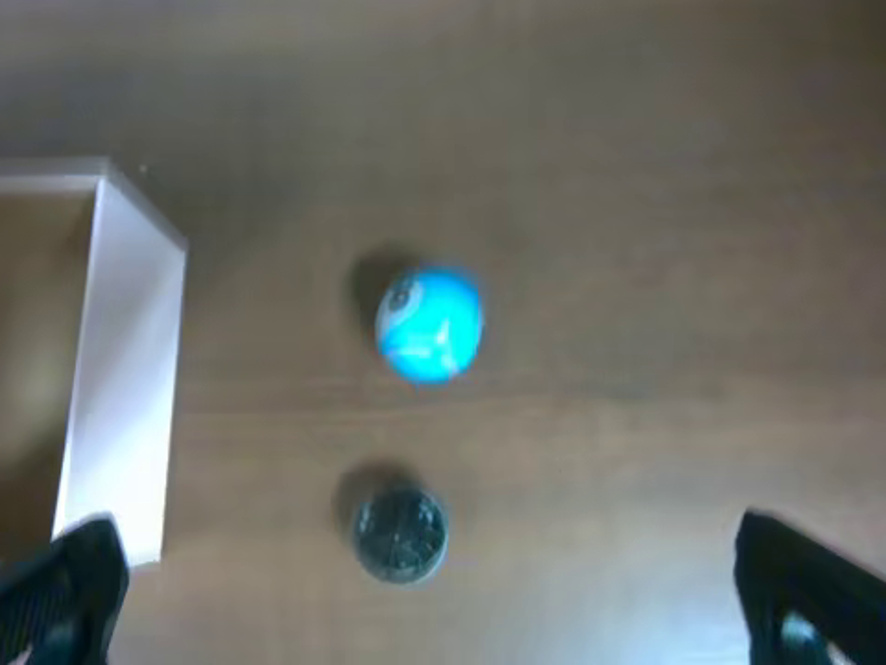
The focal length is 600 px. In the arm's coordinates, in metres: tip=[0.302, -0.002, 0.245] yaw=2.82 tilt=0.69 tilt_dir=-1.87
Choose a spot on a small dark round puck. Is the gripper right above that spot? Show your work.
Small dark round puck: at (401, 519)
Going straight down, the gripper lands at: (423, 510)
Offset right in the picture ≈ -0.012 m
Offset up in the picture ≈ -0.005 m
Picture right, in the arm's axes = (cos(yaw), sin(yaw)) = (cos(2.82), sin(2.82)) = (-0.949, 0.316)
Picture up, in the arm's axes = (-sin(yaw), cos(yaw)) = (-0.316, -0.949)
Move = offset right × picture right + offset up × picture up = -0.012 × (-0.949, 0.316) + (-0.005) × (-0.316, -0.949) = (0.013, 0.001) m
Goal = tip + move = (0.302, -0.002) + (0.013, 0.001) = (0.315, -0.001) m
Length of the move = √(0.013² + 0.001²) = 0.013 m
Lined up (within 0.02 m)? 0.013 < 0.02, so yes
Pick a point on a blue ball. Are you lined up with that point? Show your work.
Blue ball: at (429, 326)
Going straight down, the gripper lands at: (423, 510)
Offset right in the picture ≈ 0.003 m
Offset up in the picture ≈ 0.093 m
Picture right, in the arm's axes = (cos(yaw), sin(yaw)) = (cos(2.82), sin(2.82)) = (-0.949, 0.316)
Picture up, in the arm's axes = (-sin(yaw), cos(yaw)) = (-0.316, -0.949)
Move = offset right × picture right + offset up × picture up = 0.003 × (-0.949, 0.316) + 0.093 × (-0.316, -0.949) = (-0.032, -0.087) m
Goal = tip + move = (0.302, -0.002) + (-0.032, -0.087) = (0.270, -0.089) m
Length of the move = √((-0.032)² + (-0.087)²) = 0.093 m
Lined up (within 0.02 m)? 0.093 ≥ 0.02, so no
